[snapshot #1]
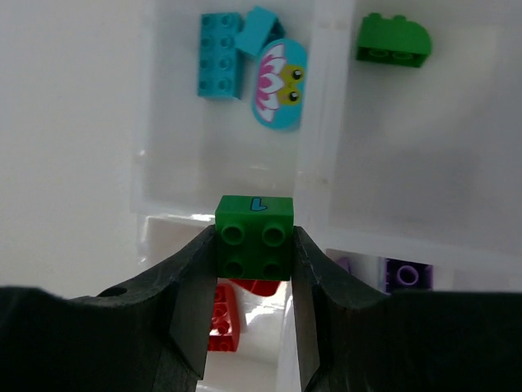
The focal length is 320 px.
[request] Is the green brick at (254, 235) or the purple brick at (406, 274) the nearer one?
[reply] the green brick
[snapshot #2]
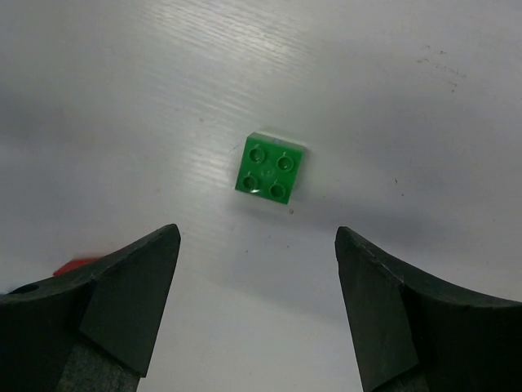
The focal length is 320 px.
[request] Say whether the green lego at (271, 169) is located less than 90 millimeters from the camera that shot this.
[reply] no
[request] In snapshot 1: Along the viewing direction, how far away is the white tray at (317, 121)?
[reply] 182 millimeters
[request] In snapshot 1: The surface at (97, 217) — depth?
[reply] 328 millimeters
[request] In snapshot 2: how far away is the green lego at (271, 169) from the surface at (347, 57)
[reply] 72 millimeters
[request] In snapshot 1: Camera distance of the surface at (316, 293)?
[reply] 74 millimeters
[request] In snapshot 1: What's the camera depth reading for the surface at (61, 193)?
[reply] 336 millimeters
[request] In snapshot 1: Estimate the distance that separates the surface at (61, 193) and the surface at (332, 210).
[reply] 275 millimeters
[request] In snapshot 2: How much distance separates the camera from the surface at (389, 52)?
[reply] 165 millimeters
